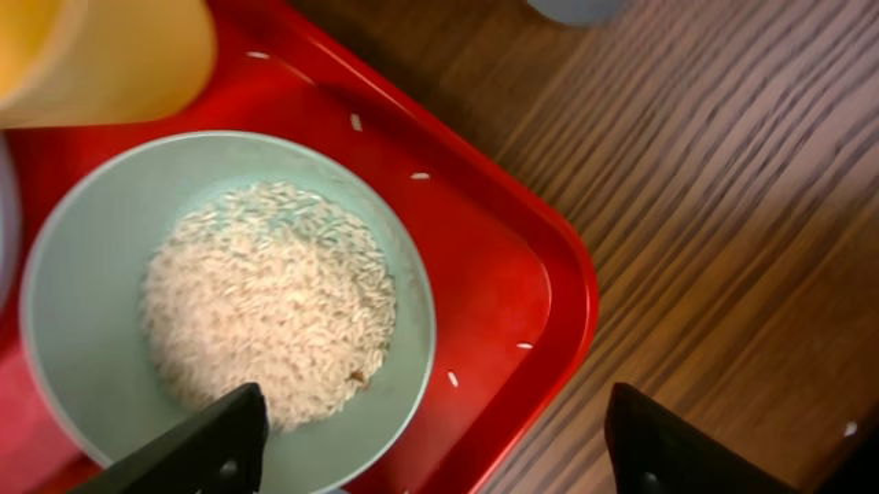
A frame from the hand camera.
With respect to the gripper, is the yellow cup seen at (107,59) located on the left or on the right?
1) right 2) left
2
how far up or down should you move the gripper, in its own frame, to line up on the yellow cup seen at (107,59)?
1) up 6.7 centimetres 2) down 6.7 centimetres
1
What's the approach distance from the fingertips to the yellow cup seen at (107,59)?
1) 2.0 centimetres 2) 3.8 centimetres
2
